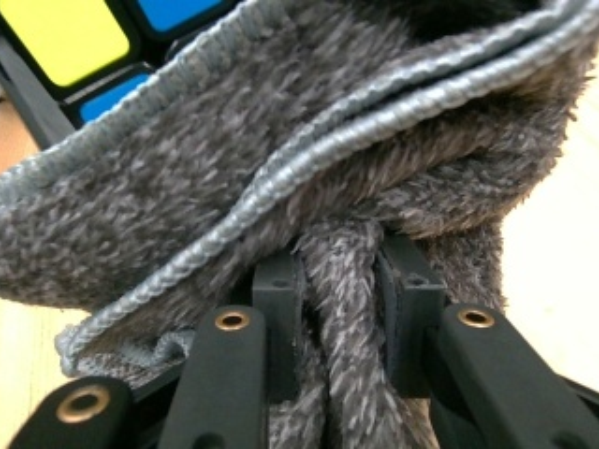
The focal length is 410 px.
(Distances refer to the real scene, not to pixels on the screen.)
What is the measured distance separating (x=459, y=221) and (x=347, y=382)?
42mm

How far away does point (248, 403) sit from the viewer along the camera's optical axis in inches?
2.06

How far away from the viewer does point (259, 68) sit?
0.300 ft

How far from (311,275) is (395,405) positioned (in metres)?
0.029

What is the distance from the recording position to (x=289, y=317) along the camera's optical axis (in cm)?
7.3

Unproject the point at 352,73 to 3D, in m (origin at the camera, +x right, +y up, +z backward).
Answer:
(0.010, 0.029, -0.079)

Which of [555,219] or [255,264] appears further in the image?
[555,219]

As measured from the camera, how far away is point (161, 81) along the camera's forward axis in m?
0.073

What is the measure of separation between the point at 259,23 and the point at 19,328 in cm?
16.7

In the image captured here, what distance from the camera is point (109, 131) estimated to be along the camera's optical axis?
7.4 cm

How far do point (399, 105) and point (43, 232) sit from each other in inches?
3.22

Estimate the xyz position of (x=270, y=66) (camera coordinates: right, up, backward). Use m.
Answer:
(-0.007, 0.036, -0.092)

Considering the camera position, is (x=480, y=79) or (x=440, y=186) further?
(x=440, y=186)

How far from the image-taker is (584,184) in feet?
0.628

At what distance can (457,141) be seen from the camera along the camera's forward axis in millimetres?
79

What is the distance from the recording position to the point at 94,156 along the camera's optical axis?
0.075 metres

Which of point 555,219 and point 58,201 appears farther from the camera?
point 555,219

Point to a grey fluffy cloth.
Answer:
(313, 178)
